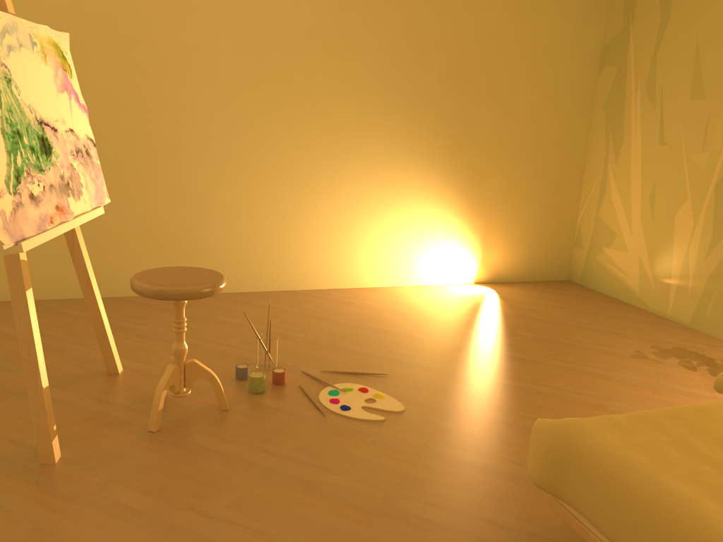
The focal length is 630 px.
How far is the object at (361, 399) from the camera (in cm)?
265.3
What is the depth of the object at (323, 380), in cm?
282.5
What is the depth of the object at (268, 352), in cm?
294.0
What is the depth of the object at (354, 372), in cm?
294.7
